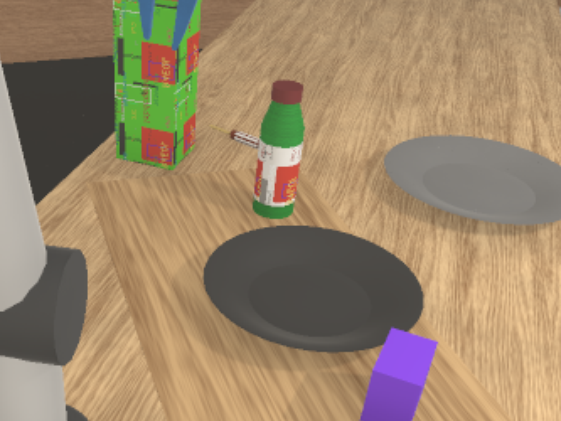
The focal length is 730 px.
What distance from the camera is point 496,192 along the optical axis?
0.873 metres

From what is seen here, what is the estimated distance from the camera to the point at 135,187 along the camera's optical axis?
2.641 feet

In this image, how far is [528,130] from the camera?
1.058 meters

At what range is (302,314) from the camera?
63.0cm

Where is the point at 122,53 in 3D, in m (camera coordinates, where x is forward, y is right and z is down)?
(0.801, -0.172, -0.168)

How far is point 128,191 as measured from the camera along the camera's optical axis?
79.7 cm

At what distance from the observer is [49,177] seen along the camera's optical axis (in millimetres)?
2178

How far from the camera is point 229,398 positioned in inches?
21.04

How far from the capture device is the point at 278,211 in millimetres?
772

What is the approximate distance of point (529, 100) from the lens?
3.818 feet
